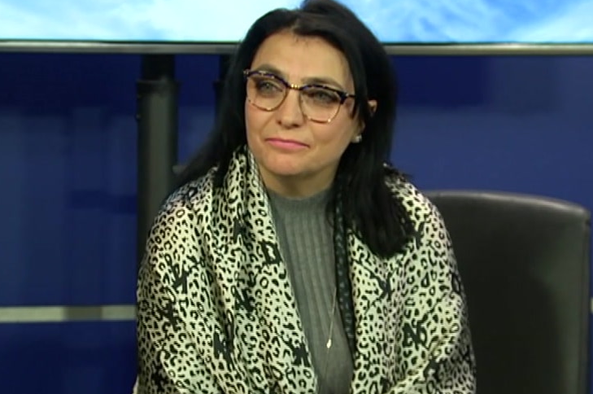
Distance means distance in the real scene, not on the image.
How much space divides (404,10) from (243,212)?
1.52 meters

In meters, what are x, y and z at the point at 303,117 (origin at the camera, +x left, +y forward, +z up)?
(-0.01, 3.32, 0.11)

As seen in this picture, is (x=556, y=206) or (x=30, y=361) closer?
(x=556, y=206)

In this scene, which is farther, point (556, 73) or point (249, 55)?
point (556, 73)

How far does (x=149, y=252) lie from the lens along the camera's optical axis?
3353 millimetres

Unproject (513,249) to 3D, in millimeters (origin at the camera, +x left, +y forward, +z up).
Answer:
(-341, 3696, -82)

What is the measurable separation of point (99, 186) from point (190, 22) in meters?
0.85

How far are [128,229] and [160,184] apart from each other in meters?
0.76

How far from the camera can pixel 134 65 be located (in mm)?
5426

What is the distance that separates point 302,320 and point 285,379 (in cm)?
16

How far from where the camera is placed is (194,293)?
3.27 m

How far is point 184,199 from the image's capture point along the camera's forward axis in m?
3.45

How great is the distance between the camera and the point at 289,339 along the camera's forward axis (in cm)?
331

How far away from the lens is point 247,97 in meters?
3.39

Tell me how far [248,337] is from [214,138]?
38cm

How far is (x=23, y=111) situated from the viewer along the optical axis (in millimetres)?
5331

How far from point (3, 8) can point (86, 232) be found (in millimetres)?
954

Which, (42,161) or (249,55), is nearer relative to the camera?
(249,55)

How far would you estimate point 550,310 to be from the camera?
3615mm

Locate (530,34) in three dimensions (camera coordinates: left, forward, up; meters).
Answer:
(-0.49, 4.90, 0.34)

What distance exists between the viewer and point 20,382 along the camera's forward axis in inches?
216
